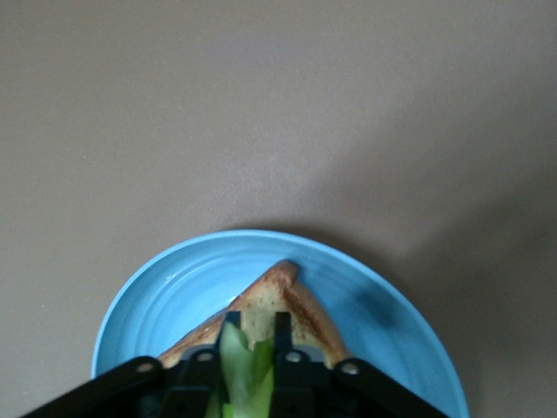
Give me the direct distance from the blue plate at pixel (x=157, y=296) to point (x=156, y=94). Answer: roughly 5 inches
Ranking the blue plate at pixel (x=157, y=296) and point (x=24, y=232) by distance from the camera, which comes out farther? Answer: point (x=24, y=232)
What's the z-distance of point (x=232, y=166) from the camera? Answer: roughly 7 inches
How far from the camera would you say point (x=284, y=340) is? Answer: roughly 5 inches
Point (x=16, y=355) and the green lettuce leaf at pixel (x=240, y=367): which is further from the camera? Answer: point (x=16, y=355)
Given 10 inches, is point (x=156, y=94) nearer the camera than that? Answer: yes
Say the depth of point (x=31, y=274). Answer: roughly 9 inches
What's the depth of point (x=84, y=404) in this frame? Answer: roughly 4 inches
